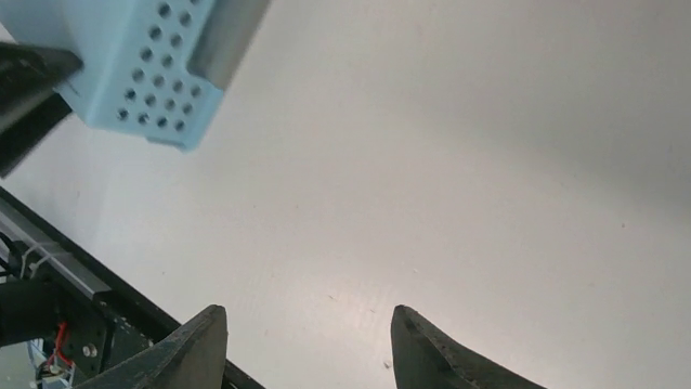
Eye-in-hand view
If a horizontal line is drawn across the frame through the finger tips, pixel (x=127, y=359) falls below it.
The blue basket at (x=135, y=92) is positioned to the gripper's left.
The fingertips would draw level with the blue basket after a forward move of 0.20 m.
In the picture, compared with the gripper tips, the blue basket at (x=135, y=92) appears higher.
